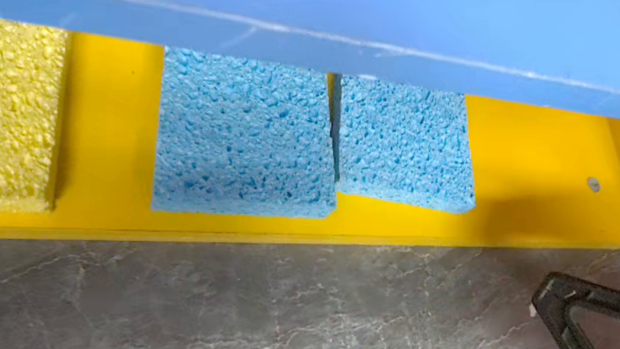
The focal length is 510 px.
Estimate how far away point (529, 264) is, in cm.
29.1
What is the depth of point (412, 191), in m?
0.246
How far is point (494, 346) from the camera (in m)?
0.261
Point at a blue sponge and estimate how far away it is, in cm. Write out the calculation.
Position in the image: (243, 140)
Edges: (158, 129), (330, 142)
Apparent size = sqrt((330 - 158)^2 + (142 - 129)^2) = 172 px
True size: about 7.4 cm
Depth = focal length * true size / apparent size = 510 * 7.4 / 172 = 21.9 cm
